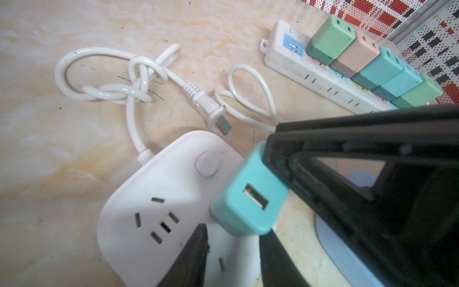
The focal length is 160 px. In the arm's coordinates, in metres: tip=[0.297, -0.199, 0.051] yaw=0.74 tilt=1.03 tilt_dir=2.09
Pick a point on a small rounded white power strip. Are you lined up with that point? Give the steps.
Small rounded white power strip: at (153, 189)
Spot straight below the gripper: (232, 233)
Gap right in the picture ≈ -0.049 m
Gap up in the picture ≈ 0.024 m
Picture right, in the arm's axes = (cos(yaw), sin(yaw)) = (cos(0.74), sin(0.74)) = (0.738, 0.674)
Picture up, in the arm's axes = (-sin(yaw), cos(yaw)) = (-0.674, 0.738)
Move = gap right × picture right + gap up × picture up = -0.049 × (0.738, 0.674) + 0.024 × (-0.674, 0.738) = (-0.052, -0.015) m
New position = tip + move = (0.297, -0.199) + (-0.052, -0.015) = (0.245, -0.214) m
Distance to move = √((-0.052)² + (-0.015)²) = 0.054 m
Lined up (within 0.02 m)? 0.054 ≥ 0.02, so no
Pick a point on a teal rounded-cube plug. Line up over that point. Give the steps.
Teal rounded-cube plug: at (248, 198)
Spot straight below the gripper: (232, 233)
Gap right in the picture ≈ -0.003 m
Gap up in the picture ≈ 0.013 m
Picture right, in the arm's axes = (cos(yaw), sin(yaw)) = (cos(0.74), sin(0.74)) = (0.738, 0.674)
Picture up, in the arm's axes = (-sin(yaw), cos(yaw)) = (-0.674, 0.738)
Move = gap right × picture right + gap up × picture up = -0.003 × (0.738, 0.674) + 0.013 × (-0.674, 0.738) = (-0.011, 0.008) m
New position = tip + move = (0.297, -0.199) + (-0.011, 0.008) = (0.286, -0.191) m
Distance to move = √((-0.011)² + 0.008²) = 0.014 m
Lined up before the move (within 0.02 m)? 0.014 < 0.02, so yes
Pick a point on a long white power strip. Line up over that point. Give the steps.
Long white power strip: at (320, 79)
Spot straight below the gripper: (232, 233)
Gap right in the picture ≈ 0.144 m
Gap up in the picture ≈ 0.191 m
Picture right, in the arm's axes = (cos(yaw), sin(yaw)) = (cos(0.74), sin(0.74)) = (0.738, 0.674)
Picture up, in the arm's axes = (-sin(yaw), cos(yaw)) = (-0.674, 0.738)
Move = gap right × picture right + gap up × picture up = 0.144 × (0.738, 0.674) + 0.191 × (-0.674, 0.738) = (-0.022, 0.238) m
New position = tip + move = (0.297, -0.199) + (-0.022, 0.238) = (0.275, 0.039) m
Distance to move = √((-0.022)² + 0.238²) = 0.239 m
Lined up before the move (within 0.02 m)? 0.239 ≥ 0.02, so no
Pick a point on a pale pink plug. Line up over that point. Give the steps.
Pale pink plug: at (357, 57)
Spot straight below the gripper: (232, 233)
Gap right in the picture ≈ 0.178 m
Gap up in the picture ≈ 0.203 m
Picture right, in the arm's axes = (cos(yaw), sin(yaw)) = (cos(0.74), sin(0.74)) = (0.738, 0.674)
Picture up, in the arm's axes = (-sin(yaw), cos(yaw)) = (-0.674, 0.738)
Move = gap right × picture right + gap up × picture up = 0.178 × (0.738, 0.674) + 0.203 × (-0.674, 0.738) = (-0.005, 0.270) m
New position = tip + move = (0.297, -0.199) + (-0.005, 0.270) = (0.292, 0.071) m
Distance to move = √((-0.005)² + 0.270²) = 0.270 m
Lined up before the move (within 0.02 m)? 0.270 ≥ 0.02, so no
